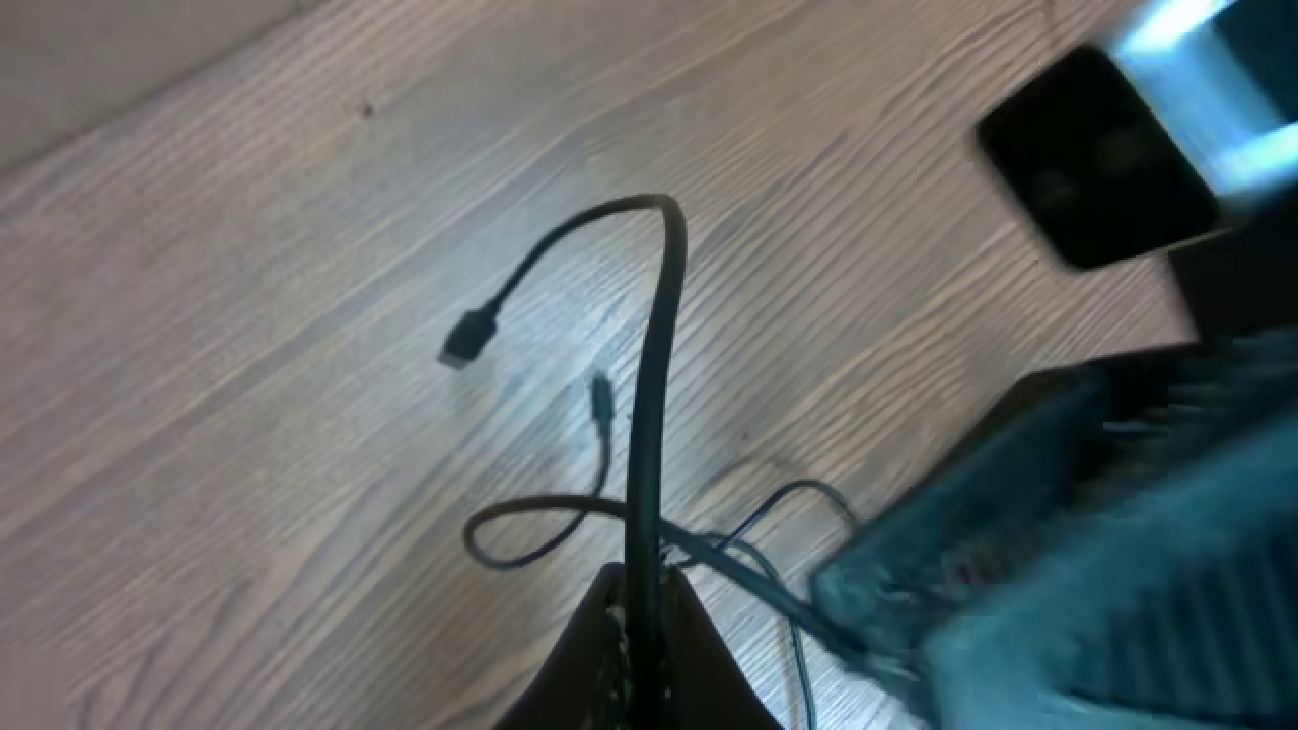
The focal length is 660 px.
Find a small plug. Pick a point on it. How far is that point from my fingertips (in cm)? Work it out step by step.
Where the fingertips would meet: pixel (645, 598), depth ≈ 9.5 cm
Small plug: pixel (471, 335), depth ≈ 38.5 cm
Forward = object depth − fingertip depth = 38.5 − 9.5 = 29.0 cm
Right of the fingertips ≈ -10.5 cm
Down from the fingertips ≈ -5.1 cm
Distance = √(forward² + right² + down²) = √(29.0² + (-10.5)² + (-5.1)²) = 31.3 cm
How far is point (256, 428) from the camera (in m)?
0.359
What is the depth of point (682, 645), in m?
0.069
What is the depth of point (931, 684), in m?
0.081
